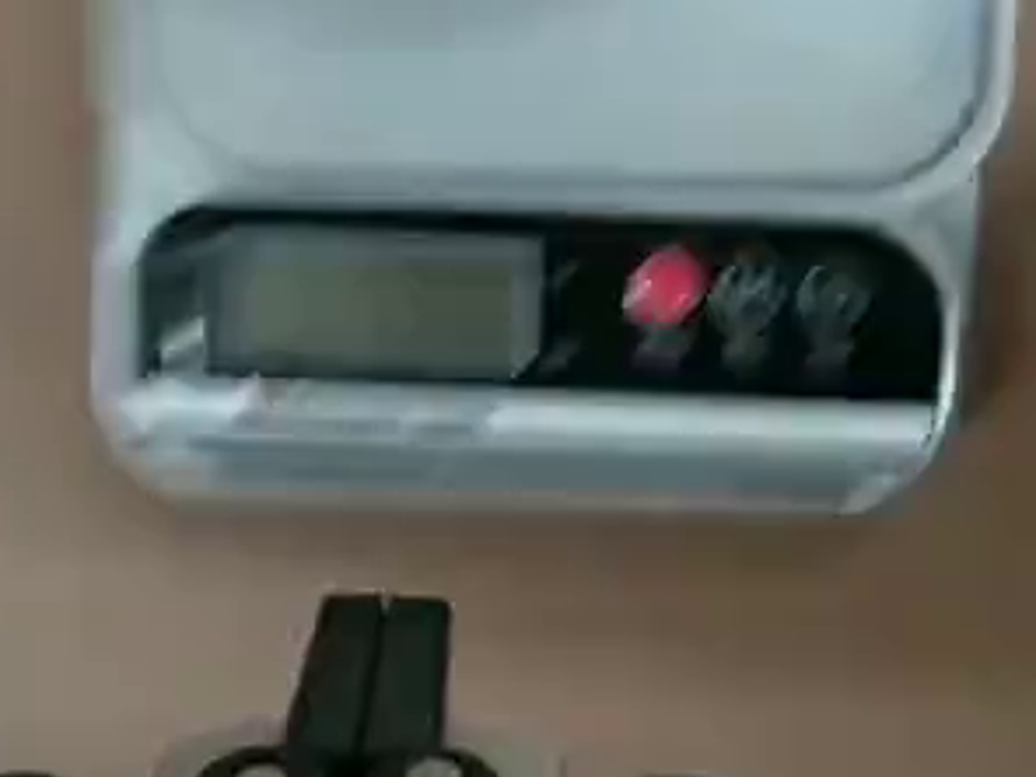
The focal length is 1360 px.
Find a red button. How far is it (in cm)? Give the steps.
Location: (670, 281)
Edge pixels: (633, 322), (695, 260)
Span in pixels = √((695 − 633)² + (322 − 260)²) = 88 px
Physical span ≈ 1.5 cm
Depth = focal length × physical span / span in pixels = 1360 × 1.5 / 88 = 23.2 cm
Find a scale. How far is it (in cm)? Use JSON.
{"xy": [561, 43], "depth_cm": 21.6}
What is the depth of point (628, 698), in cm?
26.3
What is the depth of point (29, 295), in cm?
25.3
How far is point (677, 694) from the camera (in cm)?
26.3
